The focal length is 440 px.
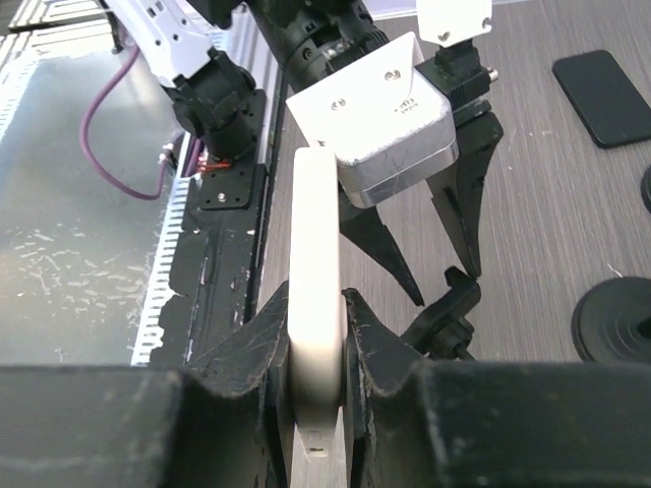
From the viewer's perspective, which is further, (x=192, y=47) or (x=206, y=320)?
(x=206, y=320)

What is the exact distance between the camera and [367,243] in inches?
9.09

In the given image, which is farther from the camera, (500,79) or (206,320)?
(500,79)

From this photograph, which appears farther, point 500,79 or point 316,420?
point 500,79

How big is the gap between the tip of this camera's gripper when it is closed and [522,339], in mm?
343

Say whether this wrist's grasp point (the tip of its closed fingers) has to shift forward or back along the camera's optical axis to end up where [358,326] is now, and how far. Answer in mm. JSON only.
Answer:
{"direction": "back", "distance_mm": 46}

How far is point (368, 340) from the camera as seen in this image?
0.095 metres

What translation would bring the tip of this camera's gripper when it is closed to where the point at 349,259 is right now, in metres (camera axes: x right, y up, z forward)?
(0.029, 0.000, 0.349)

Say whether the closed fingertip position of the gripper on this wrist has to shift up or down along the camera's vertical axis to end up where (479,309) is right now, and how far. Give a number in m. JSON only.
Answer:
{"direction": "down", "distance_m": 0.049}

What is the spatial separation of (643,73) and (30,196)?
845mm

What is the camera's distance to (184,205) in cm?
58.0

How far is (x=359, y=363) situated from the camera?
0.085 metres

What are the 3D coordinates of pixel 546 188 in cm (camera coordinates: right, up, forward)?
(24.8, 6.2, 48.9)

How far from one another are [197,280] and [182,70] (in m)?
0.232

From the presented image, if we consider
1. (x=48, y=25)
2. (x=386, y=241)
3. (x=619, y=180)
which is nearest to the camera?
(x=386, y=241)

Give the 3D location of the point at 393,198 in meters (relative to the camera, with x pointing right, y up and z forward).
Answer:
(0.081, 0.054, 0.523)

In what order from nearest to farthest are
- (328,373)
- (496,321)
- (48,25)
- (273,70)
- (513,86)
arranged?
(328,373) < (496,321) < (513,86) < (273,70) < (48,25)

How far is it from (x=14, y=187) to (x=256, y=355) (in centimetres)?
74.1

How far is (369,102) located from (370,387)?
10.4 centimetres

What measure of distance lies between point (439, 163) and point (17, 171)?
29.16 inches

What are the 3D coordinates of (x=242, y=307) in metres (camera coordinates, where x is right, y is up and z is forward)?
(-0.093, -0.072, 0.498)

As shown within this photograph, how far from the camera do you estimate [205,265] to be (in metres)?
0.530

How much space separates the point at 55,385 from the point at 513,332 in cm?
45.0

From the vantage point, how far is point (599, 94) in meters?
0.522

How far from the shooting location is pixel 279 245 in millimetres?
526

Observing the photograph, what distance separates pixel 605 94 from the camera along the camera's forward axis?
52.0 cm

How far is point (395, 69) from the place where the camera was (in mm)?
147
